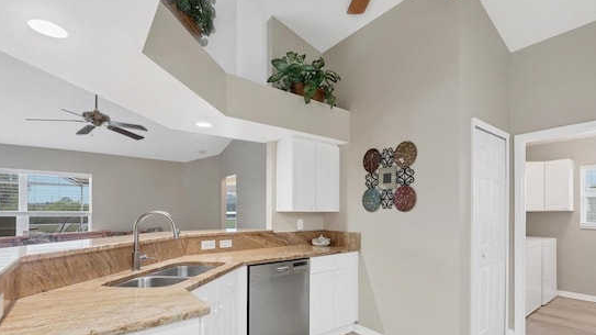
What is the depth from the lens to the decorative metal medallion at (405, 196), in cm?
276.4
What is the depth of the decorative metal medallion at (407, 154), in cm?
276.6
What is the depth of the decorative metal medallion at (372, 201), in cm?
309.0
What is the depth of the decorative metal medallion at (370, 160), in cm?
309.4
